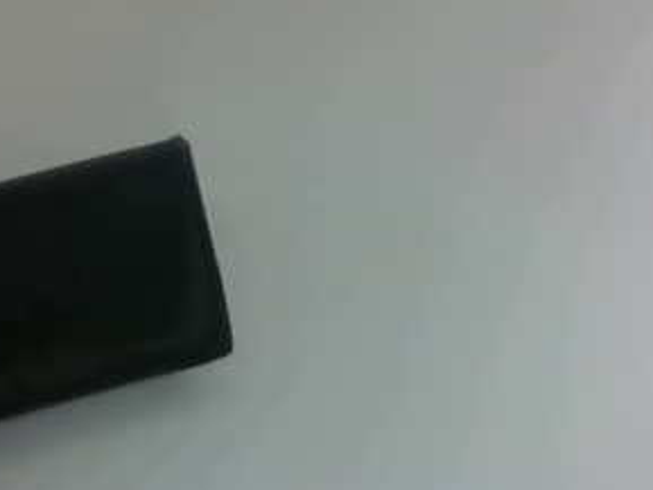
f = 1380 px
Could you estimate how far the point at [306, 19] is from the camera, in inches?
Somewhere near 20.7 in.

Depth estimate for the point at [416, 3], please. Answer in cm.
Close to 53.9 cm.

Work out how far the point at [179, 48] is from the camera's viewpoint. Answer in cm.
Looks like 50.9 cm.

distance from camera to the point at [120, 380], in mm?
About 403 mm from the camera.

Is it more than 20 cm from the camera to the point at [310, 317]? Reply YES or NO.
YES

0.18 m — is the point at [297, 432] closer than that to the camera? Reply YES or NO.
NO

